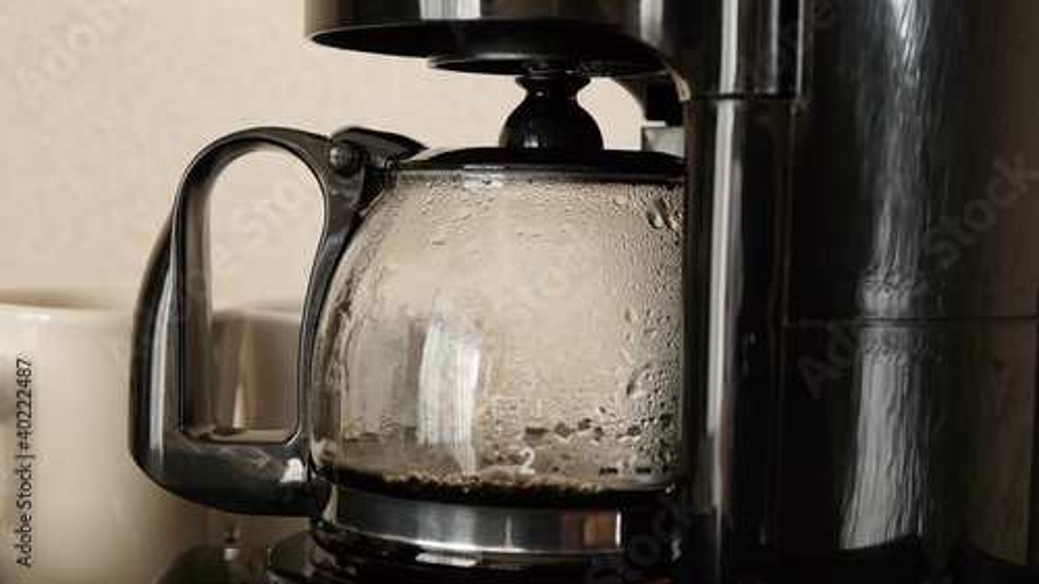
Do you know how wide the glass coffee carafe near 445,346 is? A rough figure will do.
12 cm.

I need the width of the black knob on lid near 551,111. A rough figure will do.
2 cm.

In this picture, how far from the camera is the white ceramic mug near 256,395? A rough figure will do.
82 cm.

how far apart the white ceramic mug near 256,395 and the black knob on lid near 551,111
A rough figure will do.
19 cm.

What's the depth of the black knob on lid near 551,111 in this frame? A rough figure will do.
68 cm.

